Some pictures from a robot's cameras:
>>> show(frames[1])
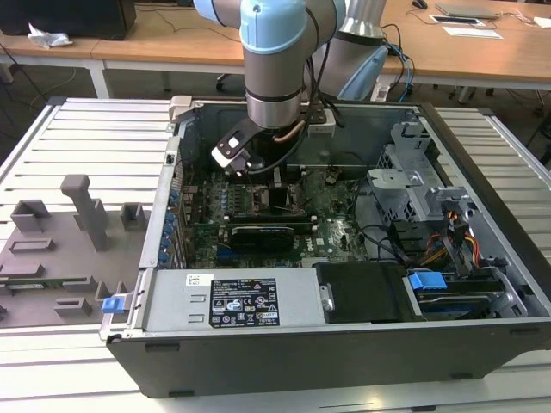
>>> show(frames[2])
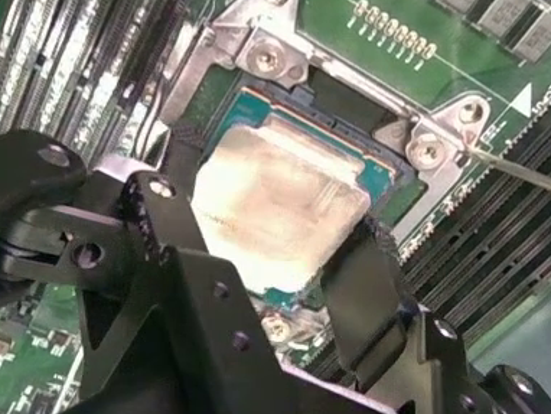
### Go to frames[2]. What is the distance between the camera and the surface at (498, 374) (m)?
0.115 m.

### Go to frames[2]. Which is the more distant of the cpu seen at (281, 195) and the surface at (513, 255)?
The surface at (513, 255).

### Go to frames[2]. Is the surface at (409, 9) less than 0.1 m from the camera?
No.

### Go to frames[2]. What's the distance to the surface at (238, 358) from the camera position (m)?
0.074 m.

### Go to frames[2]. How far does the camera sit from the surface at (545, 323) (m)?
0.178 m.

